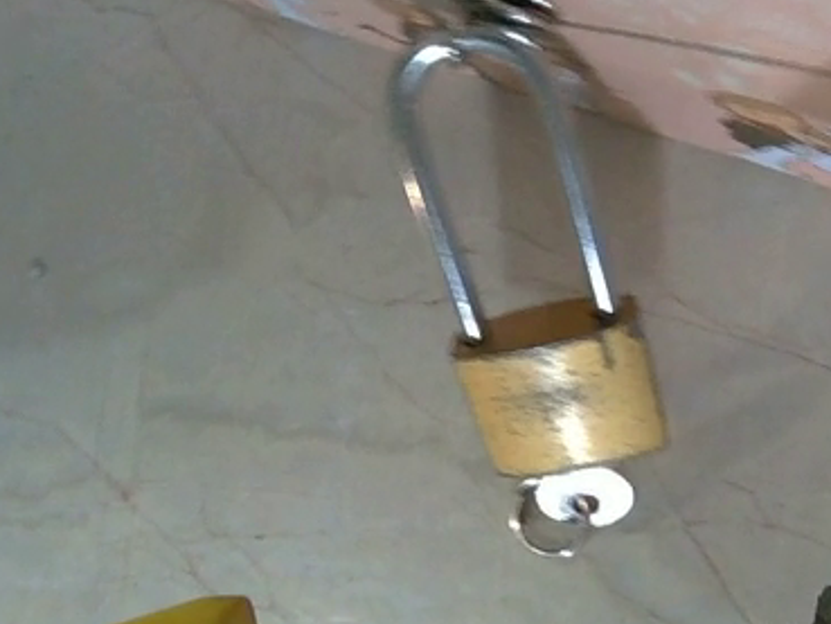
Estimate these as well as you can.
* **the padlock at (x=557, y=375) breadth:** 2.4 centimeters
